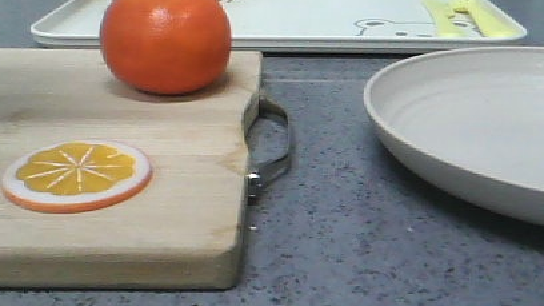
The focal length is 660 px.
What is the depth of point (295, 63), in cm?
48.3
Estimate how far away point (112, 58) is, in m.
0.339
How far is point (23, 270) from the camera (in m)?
0.222
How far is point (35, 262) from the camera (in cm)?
22.1
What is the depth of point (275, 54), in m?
0.481
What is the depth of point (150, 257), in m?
0.219
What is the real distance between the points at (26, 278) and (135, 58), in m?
0.144
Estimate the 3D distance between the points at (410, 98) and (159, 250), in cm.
19.9
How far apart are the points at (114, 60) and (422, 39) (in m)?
0.230
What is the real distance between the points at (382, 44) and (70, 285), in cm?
31.2
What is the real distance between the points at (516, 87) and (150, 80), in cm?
21.6
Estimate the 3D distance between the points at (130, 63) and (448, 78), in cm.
18.5
